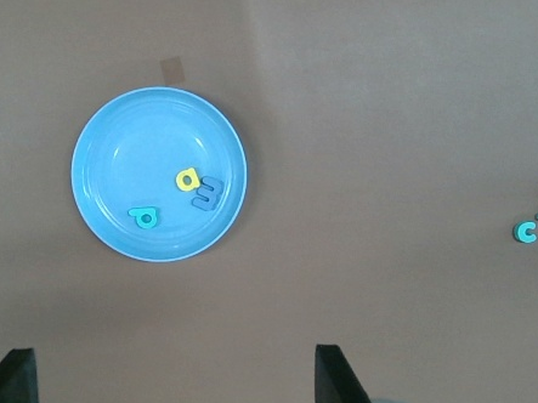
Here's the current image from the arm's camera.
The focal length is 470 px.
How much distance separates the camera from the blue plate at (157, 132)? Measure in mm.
546
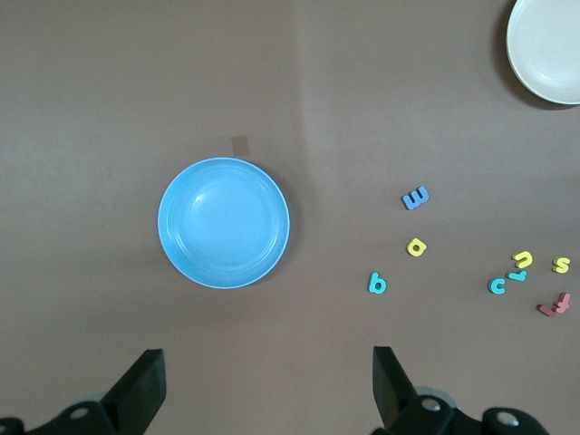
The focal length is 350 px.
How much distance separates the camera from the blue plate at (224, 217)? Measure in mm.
545
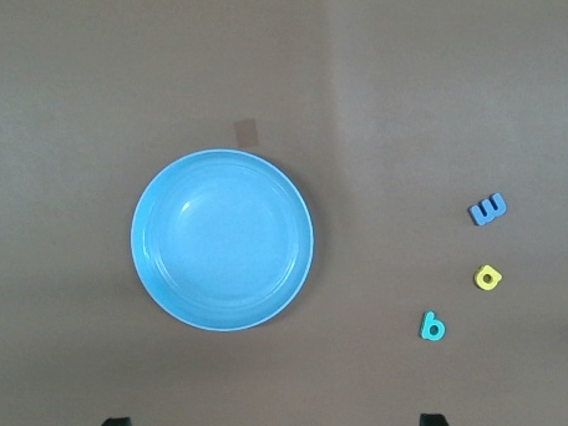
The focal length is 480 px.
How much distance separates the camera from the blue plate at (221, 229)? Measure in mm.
542
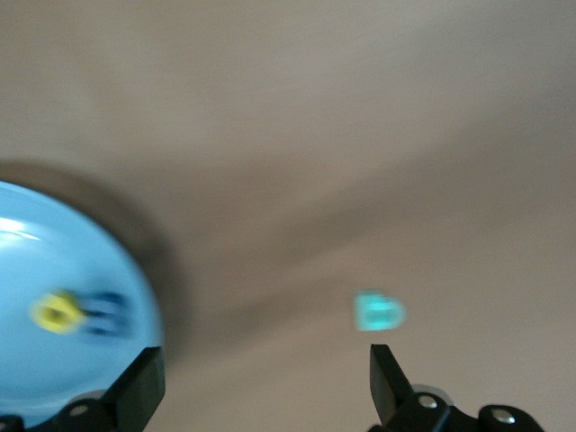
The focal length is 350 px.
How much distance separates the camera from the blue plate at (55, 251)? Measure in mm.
219
